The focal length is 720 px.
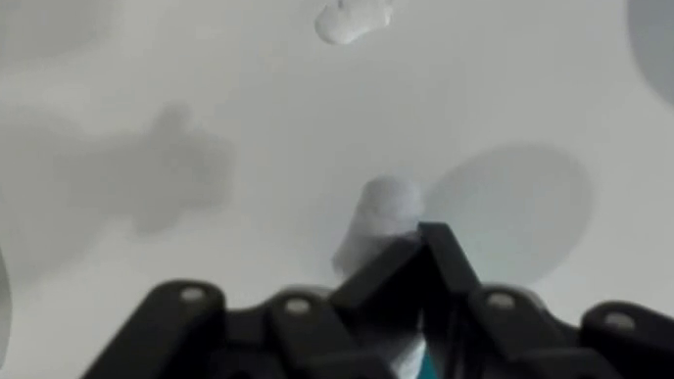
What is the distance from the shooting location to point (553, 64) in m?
0.32

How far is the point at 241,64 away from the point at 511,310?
0.597 ft

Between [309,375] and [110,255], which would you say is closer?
[309,375]

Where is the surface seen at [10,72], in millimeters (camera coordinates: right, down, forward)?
(-121, -43, 258)

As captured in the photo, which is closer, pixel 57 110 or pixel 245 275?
pixel 57 110

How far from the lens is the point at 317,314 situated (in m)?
0.12

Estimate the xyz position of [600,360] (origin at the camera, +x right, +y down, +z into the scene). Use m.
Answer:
(0.037, 0.024, 0.106)

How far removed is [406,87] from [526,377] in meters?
0.21

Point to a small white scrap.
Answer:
(387,202)

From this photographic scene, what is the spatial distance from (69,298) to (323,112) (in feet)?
0.48

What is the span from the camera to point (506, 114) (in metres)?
0.33

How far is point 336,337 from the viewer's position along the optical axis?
0.12 meters

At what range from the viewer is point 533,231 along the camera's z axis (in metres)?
0.38

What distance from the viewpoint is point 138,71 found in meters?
0.27

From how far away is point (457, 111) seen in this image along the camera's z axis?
321 millimetres

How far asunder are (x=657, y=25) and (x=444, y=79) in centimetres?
9.8

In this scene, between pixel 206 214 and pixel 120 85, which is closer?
pixel 120 85

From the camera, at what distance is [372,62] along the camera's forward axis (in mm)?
296
